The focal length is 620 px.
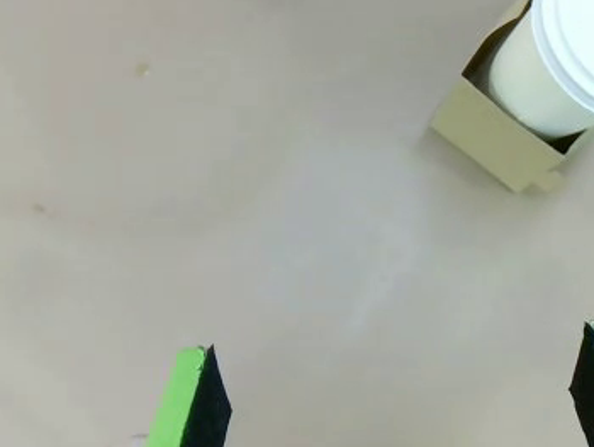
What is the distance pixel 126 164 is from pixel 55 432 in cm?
20.2

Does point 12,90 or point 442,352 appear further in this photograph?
point 12,90

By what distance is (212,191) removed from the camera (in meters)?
0.434

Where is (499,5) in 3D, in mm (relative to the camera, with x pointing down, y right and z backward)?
(-176, 162, -457)

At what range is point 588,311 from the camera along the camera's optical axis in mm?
412

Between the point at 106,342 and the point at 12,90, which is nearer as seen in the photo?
the point at 106,342

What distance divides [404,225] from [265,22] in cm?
18.7

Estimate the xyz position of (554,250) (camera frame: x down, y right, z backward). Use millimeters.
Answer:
(21, 187, -422)

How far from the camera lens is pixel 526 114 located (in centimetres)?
32.4

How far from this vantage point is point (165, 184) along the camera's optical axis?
1.426ft

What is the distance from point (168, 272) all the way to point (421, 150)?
20.0cm

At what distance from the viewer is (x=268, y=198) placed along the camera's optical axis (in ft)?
1.418

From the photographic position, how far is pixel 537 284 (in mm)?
418

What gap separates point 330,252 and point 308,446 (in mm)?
135

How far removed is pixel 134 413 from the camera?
16.04 inches

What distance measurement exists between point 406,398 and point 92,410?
22.0 cm

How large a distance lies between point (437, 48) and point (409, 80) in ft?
0.118

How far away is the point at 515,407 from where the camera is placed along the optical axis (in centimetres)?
40.4

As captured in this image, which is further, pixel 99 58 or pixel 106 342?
pixel 99 58

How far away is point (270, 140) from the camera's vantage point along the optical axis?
1.441 feet

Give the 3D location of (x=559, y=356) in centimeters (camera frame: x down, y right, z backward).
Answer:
(9.7, 18.7, -40.9)
